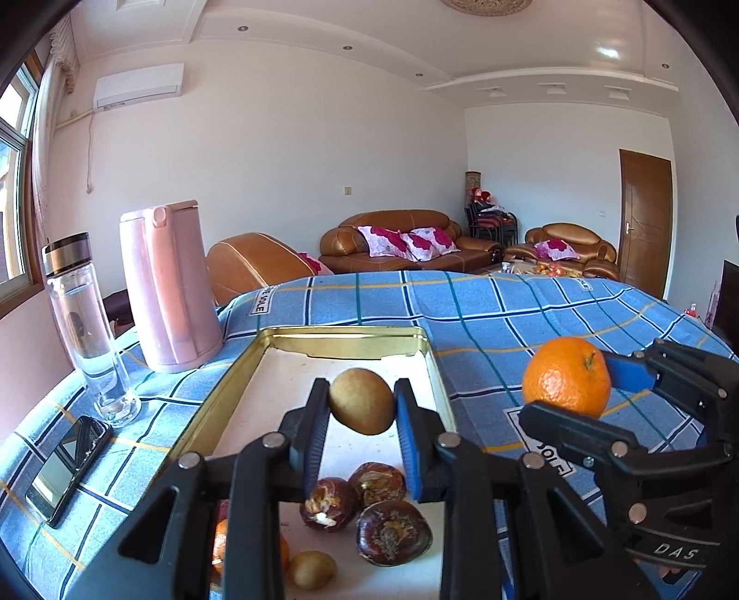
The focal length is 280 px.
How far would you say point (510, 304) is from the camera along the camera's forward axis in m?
0.424

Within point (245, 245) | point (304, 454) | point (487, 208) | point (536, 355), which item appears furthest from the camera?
point (487, 208)

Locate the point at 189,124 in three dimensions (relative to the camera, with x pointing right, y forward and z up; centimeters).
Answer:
(-143.9, 162.8, 159.9)

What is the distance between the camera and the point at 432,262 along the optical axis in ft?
8.497

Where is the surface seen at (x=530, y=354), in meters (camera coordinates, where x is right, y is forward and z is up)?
(0.232, 0.337, -0.053)

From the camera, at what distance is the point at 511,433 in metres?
0.216

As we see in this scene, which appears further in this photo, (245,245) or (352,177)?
(352,177)

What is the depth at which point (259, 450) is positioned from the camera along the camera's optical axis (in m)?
0.072

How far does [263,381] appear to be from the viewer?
0.972ft

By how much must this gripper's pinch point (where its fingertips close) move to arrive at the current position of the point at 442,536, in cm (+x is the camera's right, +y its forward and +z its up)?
(5.1, 0.3, -10.5)

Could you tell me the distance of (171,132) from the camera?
1550 millimetres

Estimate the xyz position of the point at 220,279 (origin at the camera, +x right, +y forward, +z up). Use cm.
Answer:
(-84.0, 152.2, 21.3)

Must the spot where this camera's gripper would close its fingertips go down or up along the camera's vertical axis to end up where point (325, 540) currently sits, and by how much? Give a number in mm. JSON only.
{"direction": "down", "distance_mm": 108}

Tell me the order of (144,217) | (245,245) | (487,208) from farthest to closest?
(487,208) → (245,245) → (144,217)

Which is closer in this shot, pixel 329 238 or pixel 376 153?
pixel 329 238

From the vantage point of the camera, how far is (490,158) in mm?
3702

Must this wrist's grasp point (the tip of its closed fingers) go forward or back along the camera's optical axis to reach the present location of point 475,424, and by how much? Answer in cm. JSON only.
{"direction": "forward", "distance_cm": 10.5}

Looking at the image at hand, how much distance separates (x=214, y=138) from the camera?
1.822 m

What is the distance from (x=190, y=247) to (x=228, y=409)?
221 millimetres

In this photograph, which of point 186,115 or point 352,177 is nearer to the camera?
point 186,115

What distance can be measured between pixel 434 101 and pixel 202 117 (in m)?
3.281

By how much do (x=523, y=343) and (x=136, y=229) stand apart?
1.795 ft

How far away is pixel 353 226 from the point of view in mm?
2735

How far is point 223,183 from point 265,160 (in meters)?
0.446

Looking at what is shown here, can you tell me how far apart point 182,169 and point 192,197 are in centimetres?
27.2

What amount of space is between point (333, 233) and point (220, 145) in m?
1.396

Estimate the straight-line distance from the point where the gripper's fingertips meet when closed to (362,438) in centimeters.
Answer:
12.2
